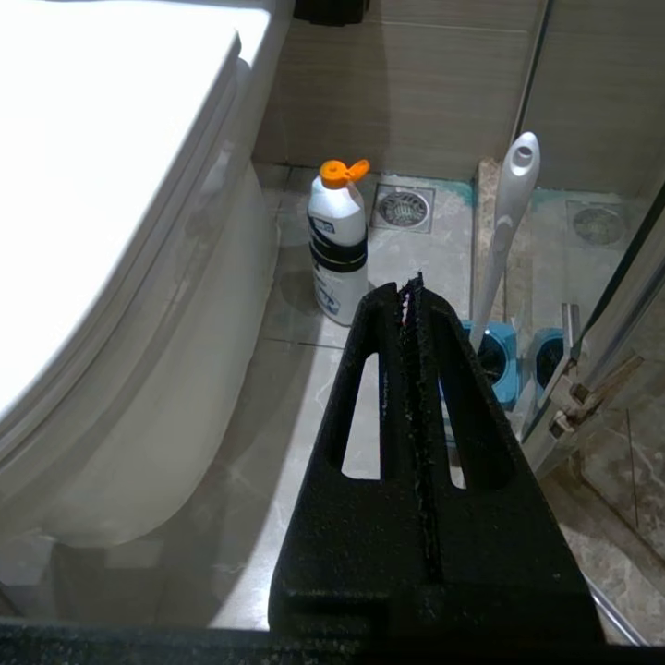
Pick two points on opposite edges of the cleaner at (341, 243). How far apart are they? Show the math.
True size ≈ 7.2 cm
Endpoints: (308, 243), (368, 243)
Apparent size = 368 − 308 = 60 px
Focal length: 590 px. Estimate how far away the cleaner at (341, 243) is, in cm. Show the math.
Depth = focal length × true size ÷ apparent size = 590 × 7.2 ÷ 60 = 70.8 cm
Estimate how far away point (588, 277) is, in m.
0.418
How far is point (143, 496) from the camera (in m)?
0.605
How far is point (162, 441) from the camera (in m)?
0.571
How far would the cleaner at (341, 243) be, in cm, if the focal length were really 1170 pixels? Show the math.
Depth = focal length × true size ÷ apparent size = 1170 × 7.2 ÷ 60 = 140.4 cm
